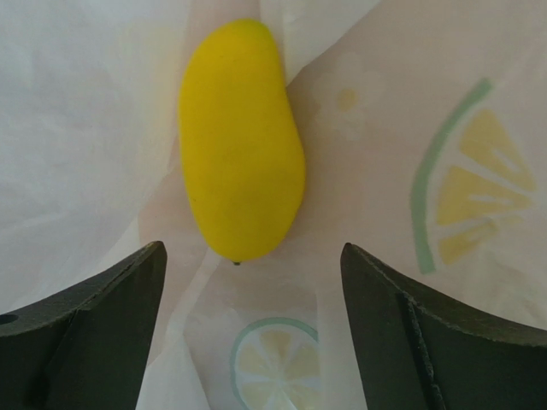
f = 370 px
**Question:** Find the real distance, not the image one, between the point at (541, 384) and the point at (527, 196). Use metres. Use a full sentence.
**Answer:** A straight line from the point at (541, 384) to the point at (527, 196) would be 0.147 m long.

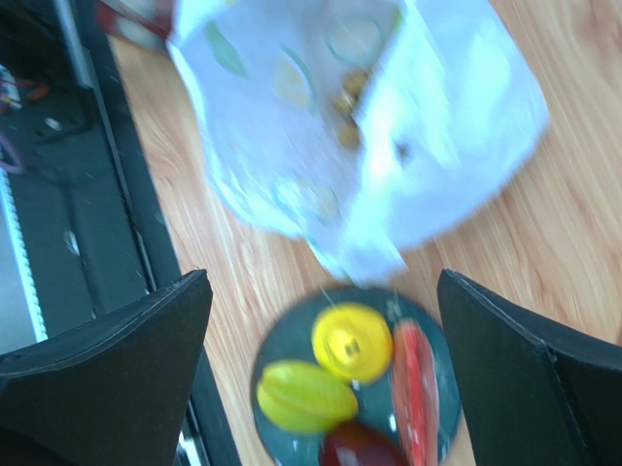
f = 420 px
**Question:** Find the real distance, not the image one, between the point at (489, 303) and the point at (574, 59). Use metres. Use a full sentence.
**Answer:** A straight line from the point at (489, 303) to the point at (574, 59) would be 0.504 m long.

